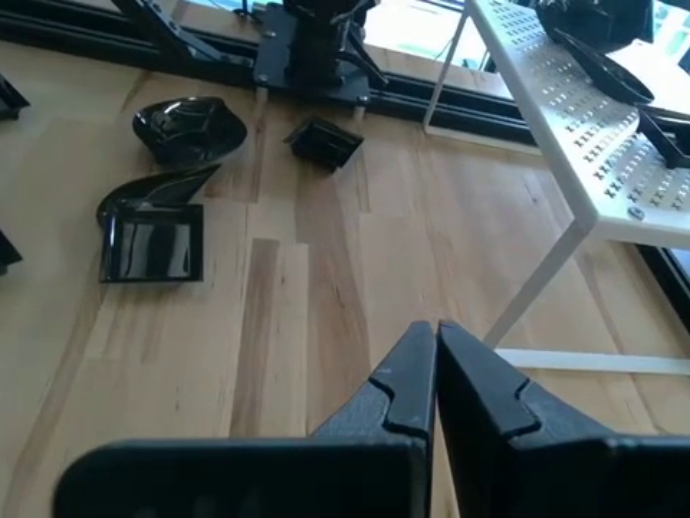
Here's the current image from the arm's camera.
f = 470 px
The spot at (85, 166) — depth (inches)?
15.4 inches
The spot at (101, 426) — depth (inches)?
10.4 inches
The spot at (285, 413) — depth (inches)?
11.4 inches
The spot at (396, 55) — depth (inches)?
25.3 inches
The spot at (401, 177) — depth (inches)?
18.7 inches
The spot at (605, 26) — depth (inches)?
15.3 inches
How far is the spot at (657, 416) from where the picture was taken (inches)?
13.4 inches
